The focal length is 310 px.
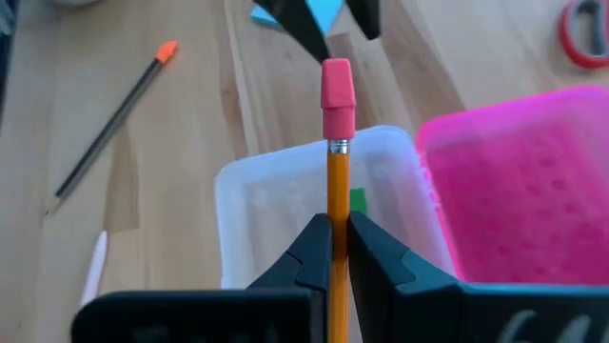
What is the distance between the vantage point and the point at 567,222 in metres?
0.204

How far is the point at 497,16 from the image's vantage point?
0.265m

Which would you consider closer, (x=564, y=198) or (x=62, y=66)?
(x=564, y=198)

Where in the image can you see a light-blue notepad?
(322, 11)

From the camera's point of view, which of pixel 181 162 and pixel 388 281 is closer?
pixel 388 281

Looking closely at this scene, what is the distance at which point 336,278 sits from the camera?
9.9 cm

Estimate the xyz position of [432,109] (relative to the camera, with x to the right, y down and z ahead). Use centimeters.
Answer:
(9.8, -5.0, 24.4)

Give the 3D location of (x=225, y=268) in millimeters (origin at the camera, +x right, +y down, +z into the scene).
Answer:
(-54, 61, 198)

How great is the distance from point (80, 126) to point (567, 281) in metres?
0.395

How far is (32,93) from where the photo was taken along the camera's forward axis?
296 millimetres

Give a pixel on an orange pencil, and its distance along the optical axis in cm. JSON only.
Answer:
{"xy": [337, 171], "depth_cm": 9.8}

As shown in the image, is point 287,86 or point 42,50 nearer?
point 287,86

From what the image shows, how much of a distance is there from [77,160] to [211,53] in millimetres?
150

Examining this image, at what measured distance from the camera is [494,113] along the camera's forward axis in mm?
226

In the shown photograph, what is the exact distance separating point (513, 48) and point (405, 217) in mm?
173

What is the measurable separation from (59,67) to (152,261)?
228mm

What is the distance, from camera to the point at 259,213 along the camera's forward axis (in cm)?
23.1

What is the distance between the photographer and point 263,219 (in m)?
0.230

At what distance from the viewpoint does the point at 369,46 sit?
0.270 m
